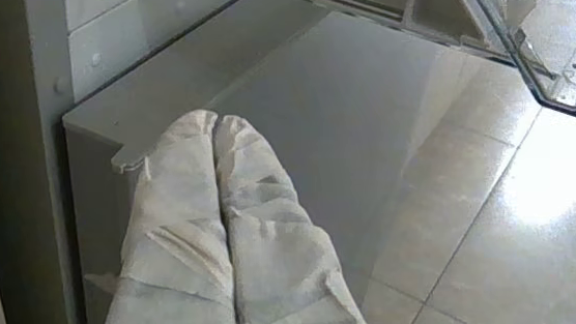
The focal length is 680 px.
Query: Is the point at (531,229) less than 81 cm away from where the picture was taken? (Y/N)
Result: N.
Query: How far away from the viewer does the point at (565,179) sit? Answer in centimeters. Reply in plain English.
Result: The camera is separated from the point at (565,179) by 171.7 cm.
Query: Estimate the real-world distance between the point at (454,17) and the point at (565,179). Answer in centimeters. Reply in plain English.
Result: The actual distance between the point at (454,17) and the point at (565,179) is close to 152.4 cm.
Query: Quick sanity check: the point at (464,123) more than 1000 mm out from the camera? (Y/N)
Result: Y.
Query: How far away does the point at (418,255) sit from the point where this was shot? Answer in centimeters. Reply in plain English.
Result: The point at (418,255) is at a depth of 144.4 cm.
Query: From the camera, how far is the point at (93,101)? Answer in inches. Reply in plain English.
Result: In camera coordinates, the point at (93,101) has a depth of 15.7 in.
